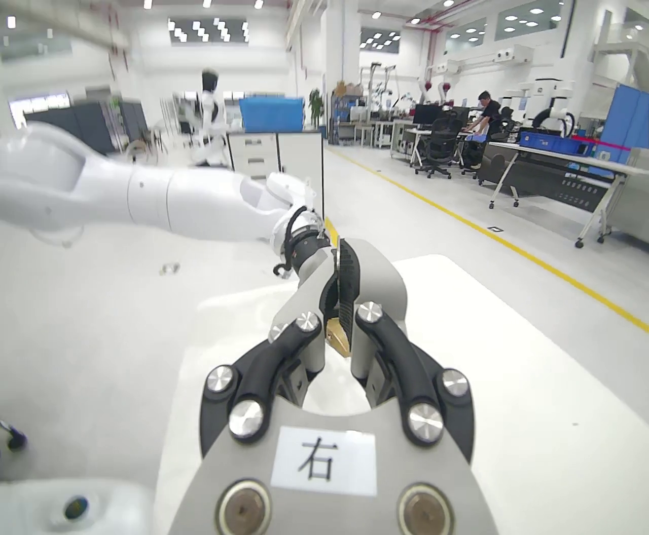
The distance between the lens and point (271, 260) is 200.0 centimeters.
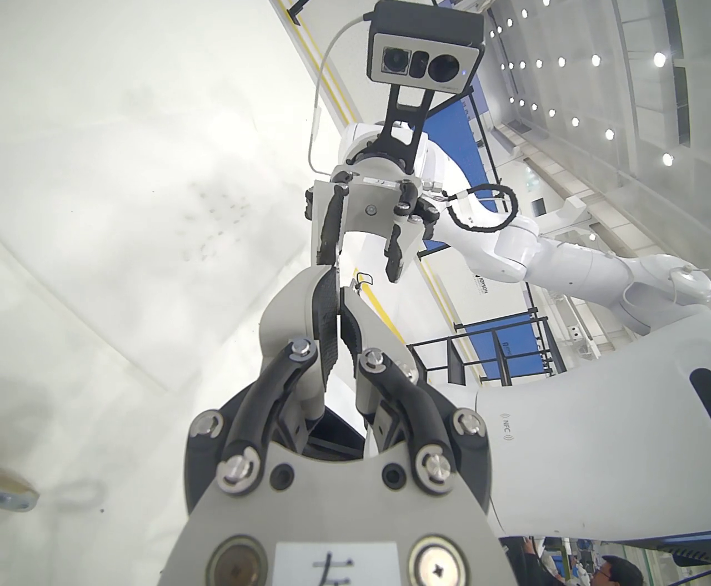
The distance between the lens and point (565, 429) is 33.4 centimeters.
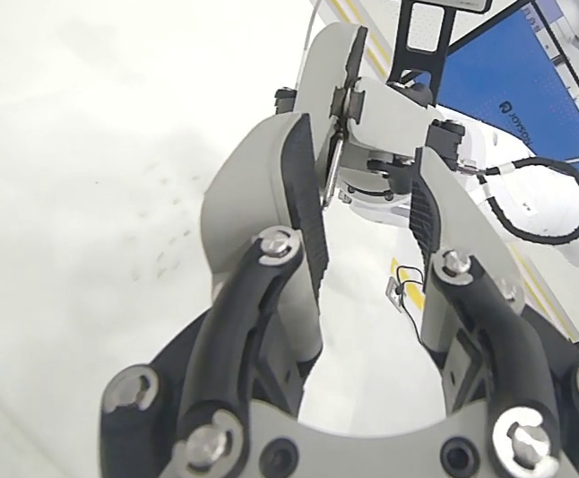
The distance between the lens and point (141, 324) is 29.1 centimeters.
